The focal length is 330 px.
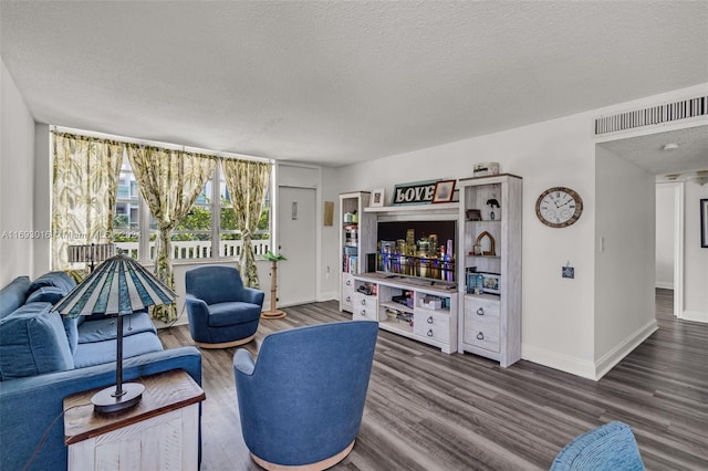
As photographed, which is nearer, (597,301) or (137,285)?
(137,285)

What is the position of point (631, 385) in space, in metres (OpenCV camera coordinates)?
(2.59, 1.40, 3.13)

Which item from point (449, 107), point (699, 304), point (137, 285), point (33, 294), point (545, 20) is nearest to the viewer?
point (137, 285)

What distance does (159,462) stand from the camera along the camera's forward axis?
62.2 inches

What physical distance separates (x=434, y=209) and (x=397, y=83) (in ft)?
6.88

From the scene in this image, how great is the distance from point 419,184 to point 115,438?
14.3 feet

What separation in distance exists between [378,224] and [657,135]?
350cm

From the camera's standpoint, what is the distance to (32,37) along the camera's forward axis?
2131mm

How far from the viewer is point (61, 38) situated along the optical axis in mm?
2145

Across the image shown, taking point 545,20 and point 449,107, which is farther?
point 449,107

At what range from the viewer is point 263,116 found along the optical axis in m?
3.62

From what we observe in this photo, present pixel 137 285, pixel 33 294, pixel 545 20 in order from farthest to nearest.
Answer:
1. pixel 33 294
2. pixel 545 20
3. pixel 137 285

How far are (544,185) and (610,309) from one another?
4.91 feet

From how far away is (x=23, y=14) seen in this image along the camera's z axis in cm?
191

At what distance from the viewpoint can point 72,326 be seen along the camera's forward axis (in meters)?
2.51

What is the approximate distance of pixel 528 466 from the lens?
2.03 meters

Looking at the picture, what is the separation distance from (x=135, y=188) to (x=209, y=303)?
2.02 metres

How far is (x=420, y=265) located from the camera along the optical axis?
4688mm

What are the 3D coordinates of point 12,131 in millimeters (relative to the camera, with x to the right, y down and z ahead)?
(-2849, -873, 2789)

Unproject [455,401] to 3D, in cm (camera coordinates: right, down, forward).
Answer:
(85, 139, 279)

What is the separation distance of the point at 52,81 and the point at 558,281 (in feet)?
16.6

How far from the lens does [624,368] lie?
11.5 feet

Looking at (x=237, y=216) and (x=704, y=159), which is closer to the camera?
(x=704, y=159)
